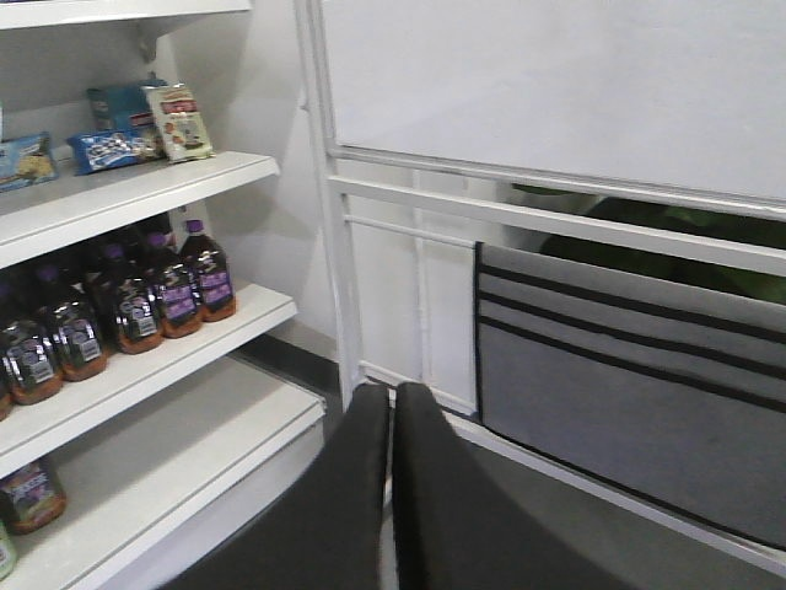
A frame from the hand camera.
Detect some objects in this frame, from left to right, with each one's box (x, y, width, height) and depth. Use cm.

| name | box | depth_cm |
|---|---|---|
| white metal shelf | [0, 284, 296, 190] | 93.2 |
| white metal shelf | [0, 151, 279, 116] | 91.6 |
| dark brown bottle | [0, 281, 63, 123] | 97.2 |
| dark brown bottle | [0, 457, 66, 78] | 104.4 |
| white metal shelf | [2, 358, 321, 232] | 118.6 |
| dark brown bottle | [36, 266, 72, 115] | 101.8 |
| blue snack bag | [68, 125, 95, 51] | 114.3 |
| snack box | [87, 79, 79, 51] | 119.4 |
| dark brown bottle | [90, 243, 73, 111] | 107.4 |
| dark brown bottle | [144, 232, 59, 106] | 111.4 |
| dark brown bottle | [179, 220, 58, 102] | 115.8 |

